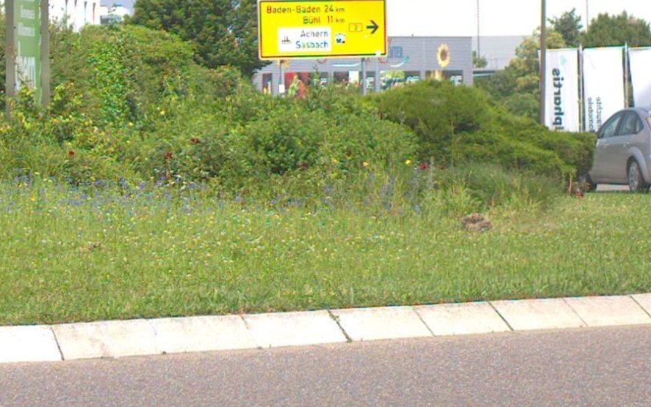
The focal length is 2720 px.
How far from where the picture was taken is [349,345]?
1373cm

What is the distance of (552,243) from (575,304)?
346 cm

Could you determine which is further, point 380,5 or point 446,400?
point 380,5

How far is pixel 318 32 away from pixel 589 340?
36.0 metres

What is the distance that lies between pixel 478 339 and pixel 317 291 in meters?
1.00

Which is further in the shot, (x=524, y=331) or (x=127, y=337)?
(x=524, y=331)

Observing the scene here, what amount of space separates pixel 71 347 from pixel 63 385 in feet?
3.58

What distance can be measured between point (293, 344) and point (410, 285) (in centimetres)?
146

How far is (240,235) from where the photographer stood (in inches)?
726

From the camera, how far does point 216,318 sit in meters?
13.6

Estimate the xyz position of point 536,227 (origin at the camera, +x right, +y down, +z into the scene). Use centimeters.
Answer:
(154, 17, 2003)

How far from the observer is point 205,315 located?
13624mm

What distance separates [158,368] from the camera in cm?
1270

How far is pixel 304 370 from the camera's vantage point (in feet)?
41.8

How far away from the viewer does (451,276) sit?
1562cm

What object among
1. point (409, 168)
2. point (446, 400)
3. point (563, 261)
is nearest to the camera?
point (446, 400)

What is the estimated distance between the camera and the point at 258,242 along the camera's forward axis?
17.6m

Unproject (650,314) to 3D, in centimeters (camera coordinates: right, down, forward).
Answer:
(176, 60, 1489)

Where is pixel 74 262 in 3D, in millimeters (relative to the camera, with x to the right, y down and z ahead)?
(-1474, 348, 15948)

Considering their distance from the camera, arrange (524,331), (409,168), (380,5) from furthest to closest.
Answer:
(380,5) → (409,168) → (524,331)

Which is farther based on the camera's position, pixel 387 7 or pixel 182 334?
pixel 387 7

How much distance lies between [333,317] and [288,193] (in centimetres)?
714

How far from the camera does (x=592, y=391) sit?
12.0 meters
